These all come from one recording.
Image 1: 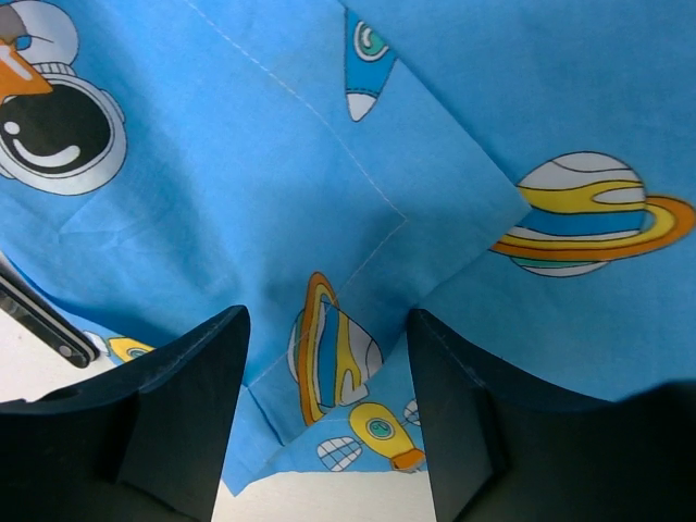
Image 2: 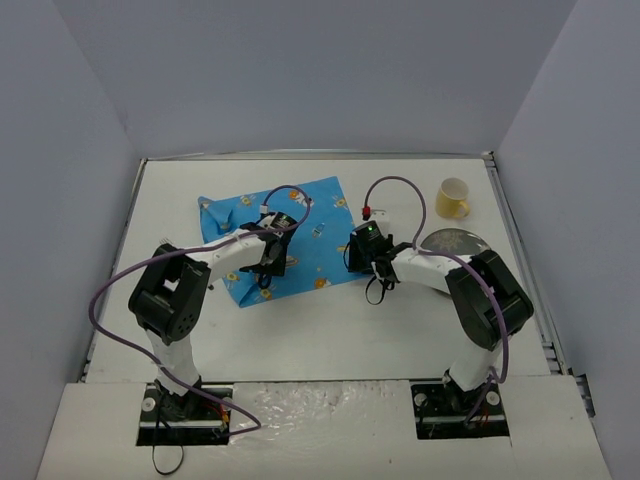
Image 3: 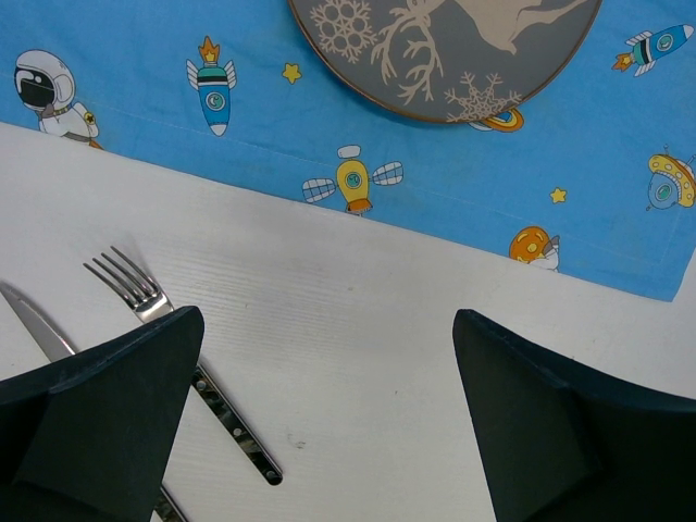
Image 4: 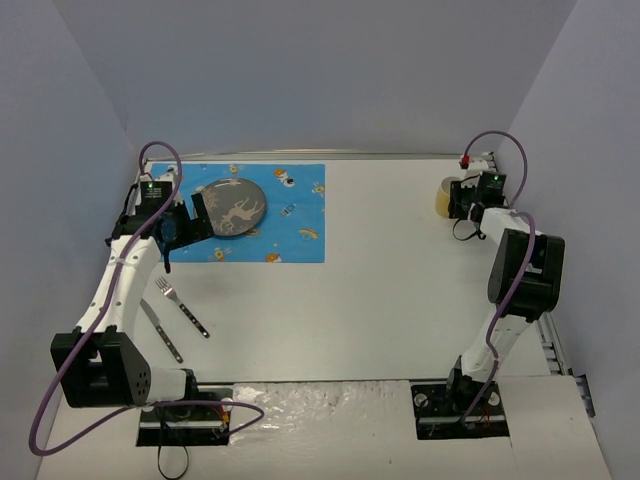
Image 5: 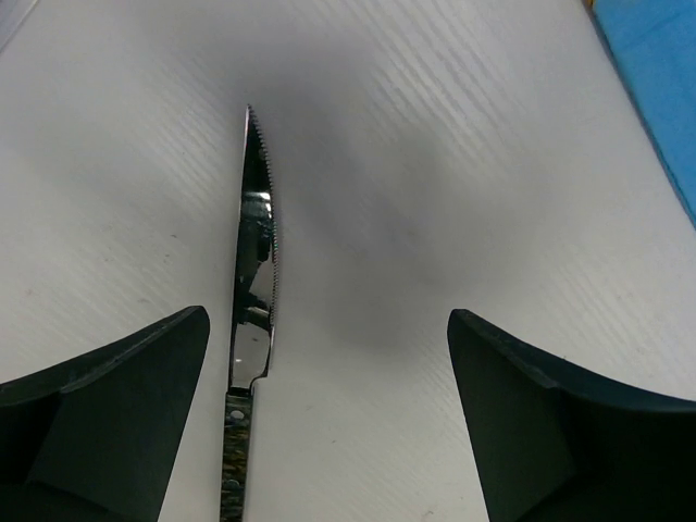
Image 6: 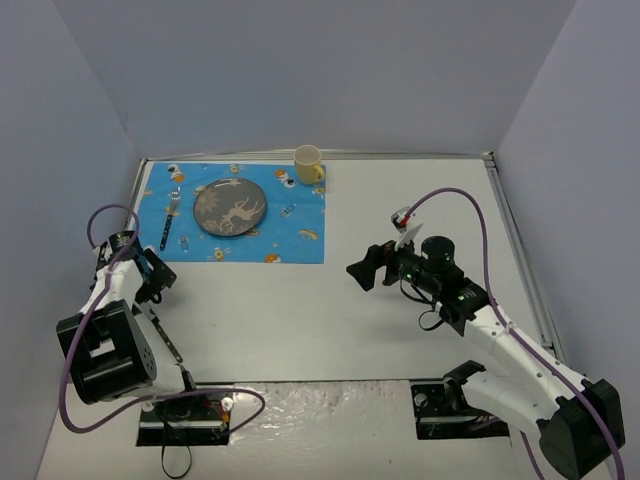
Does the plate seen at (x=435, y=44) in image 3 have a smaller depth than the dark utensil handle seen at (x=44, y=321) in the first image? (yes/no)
no
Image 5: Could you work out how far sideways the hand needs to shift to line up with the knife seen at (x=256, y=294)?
0.030 m left
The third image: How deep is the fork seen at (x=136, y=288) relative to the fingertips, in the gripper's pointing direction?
0.088 m
